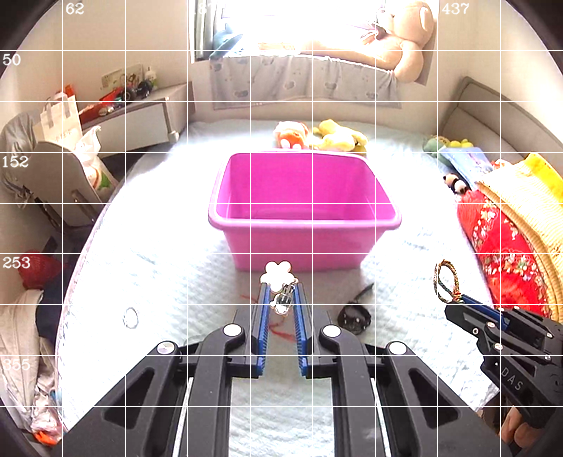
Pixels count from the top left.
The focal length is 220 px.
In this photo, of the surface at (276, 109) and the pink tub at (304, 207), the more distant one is the surface at (276, 109).
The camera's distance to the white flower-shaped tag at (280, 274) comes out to 12.9 cm.
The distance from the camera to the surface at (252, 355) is 7.0 cm.
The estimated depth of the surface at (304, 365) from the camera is 6.8 cm.
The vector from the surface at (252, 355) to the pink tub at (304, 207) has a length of 56.6 cm.
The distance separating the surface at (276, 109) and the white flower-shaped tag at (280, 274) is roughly 122.5 cm.
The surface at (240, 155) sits 48.6 cm from the camera.
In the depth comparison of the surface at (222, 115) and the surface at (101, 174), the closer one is the surface at (101, 174).
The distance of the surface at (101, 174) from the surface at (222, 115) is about 74.9 cm.
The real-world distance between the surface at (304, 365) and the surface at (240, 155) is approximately 49.3 cm.
